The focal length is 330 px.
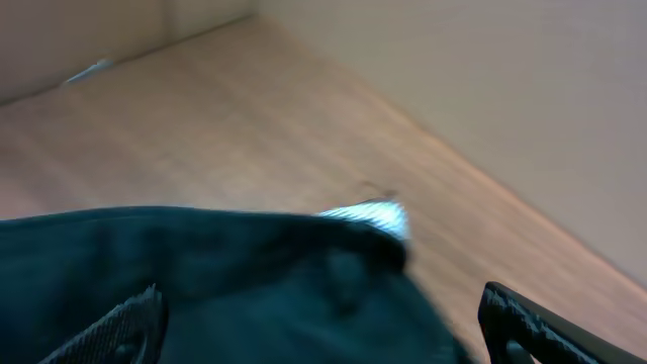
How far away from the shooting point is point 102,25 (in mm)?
252

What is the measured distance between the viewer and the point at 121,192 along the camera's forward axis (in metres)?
0.215

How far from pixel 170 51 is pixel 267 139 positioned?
0.131 meters

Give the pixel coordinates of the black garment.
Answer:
(223,294)

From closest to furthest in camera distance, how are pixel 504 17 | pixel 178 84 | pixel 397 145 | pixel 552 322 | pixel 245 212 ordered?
pixel 552 322
pixel 245 212
pixel 504 17
pixel 178 84
pixel 397 145

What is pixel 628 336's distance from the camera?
271 mm

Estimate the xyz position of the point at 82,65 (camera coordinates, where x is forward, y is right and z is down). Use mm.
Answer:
(256, -190, -93)

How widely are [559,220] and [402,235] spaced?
172 mm

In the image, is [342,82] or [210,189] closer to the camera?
[210,189]

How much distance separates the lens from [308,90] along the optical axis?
329 mm

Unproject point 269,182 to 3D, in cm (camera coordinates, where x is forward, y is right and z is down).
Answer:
(25.4, -4.2, 0.0)

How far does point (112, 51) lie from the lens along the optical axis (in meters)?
0.268

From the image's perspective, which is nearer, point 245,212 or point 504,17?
point 245,212

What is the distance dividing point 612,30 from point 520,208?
0.542 feet

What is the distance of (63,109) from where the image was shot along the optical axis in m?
0.236

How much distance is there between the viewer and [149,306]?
89 millimetres

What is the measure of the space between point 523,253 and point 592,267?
3.14 inches

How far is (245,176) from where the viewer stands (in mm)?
250
